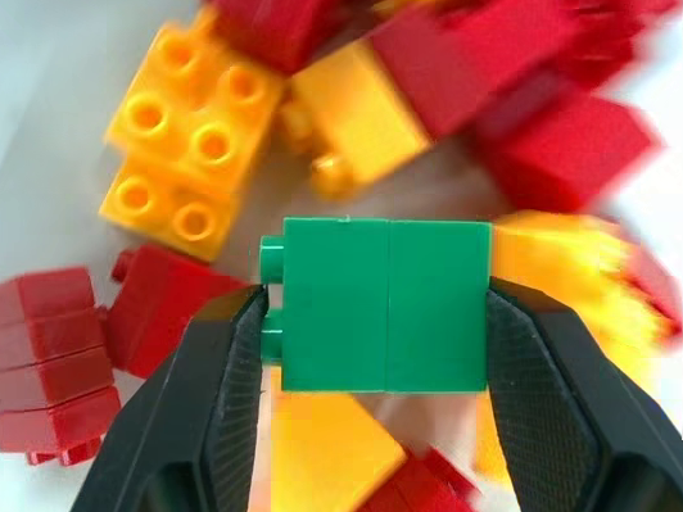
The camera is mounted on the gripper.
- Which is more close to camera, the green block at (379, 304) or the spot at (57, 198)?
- the green block at (379, 304)
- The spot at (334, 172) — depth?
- 11.2 cm
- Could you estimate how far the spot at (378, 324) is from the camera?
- 9.3 cm
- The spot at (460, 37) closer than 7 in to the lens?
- yes
